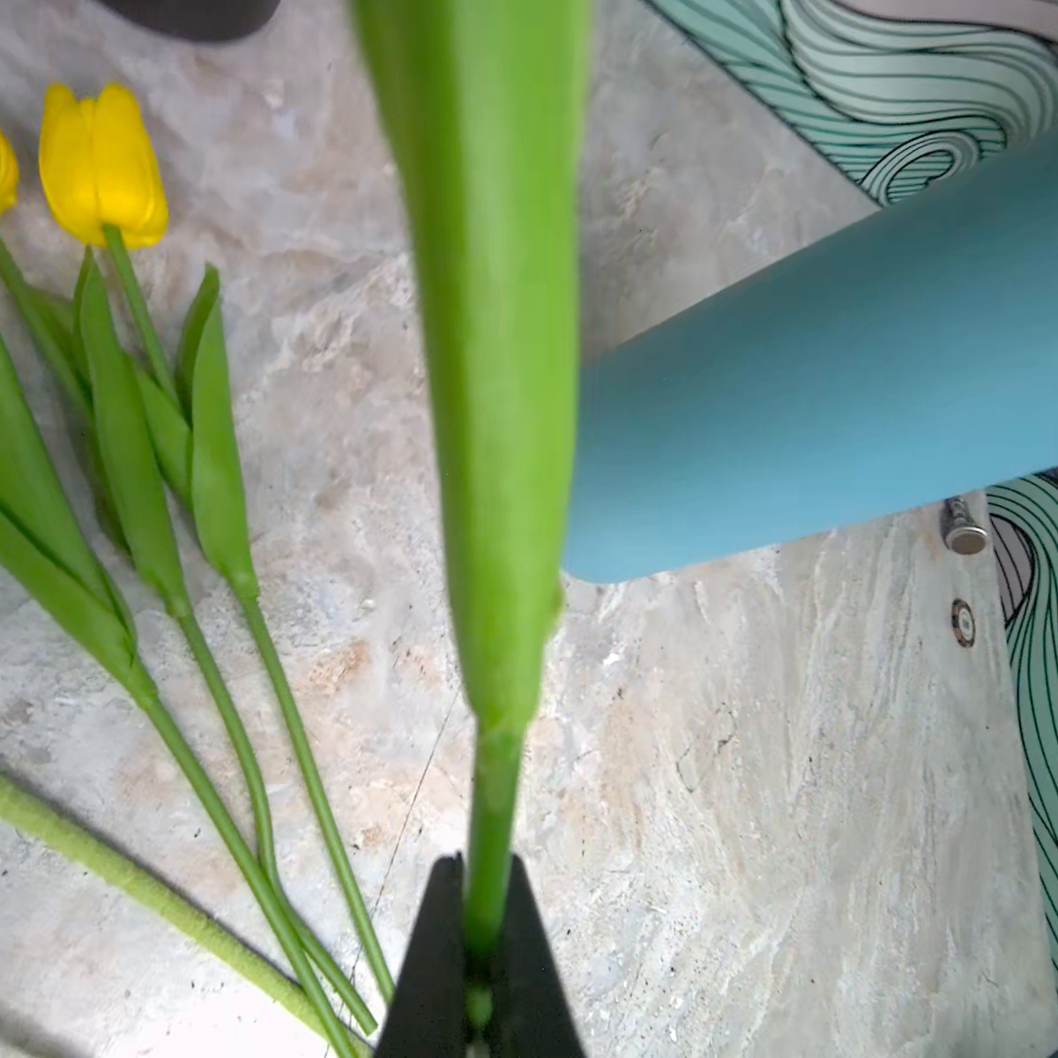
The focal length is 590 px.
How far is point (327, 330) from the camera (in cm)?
25.1
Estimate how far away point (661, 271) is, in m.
0.38
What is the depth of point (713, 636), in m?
0.35
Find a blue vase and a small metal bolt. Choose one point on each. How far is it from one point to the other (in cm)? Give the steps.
Blue vase: pixel (1044, 314), depth ≈ 13.4 cm
Small metal bolt: pixel (967, 538), depth ≈ 53.5 cm
Difference in the image plane ≈ 31.8 cm
Depth difference = 53.5 - 13.4 = 40.1 cm
Straight-line distance = sqrt(difference in the image plane^2 + depth difference^2) = sqrt(31.8^2 + 40.1^2) = 51.2 cm
